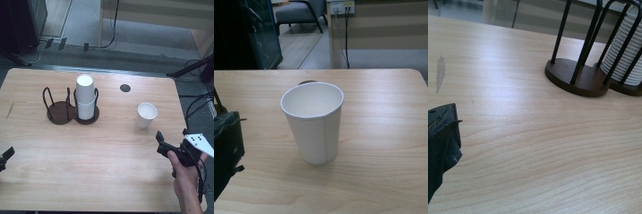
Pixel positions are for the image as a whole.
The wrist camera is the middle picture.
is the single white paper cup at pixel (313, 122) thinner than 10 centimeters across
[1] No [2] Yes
[2] Yes
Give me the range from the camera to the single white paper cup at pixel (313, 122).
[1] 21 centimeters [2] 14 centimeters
[1] 21 centimeters
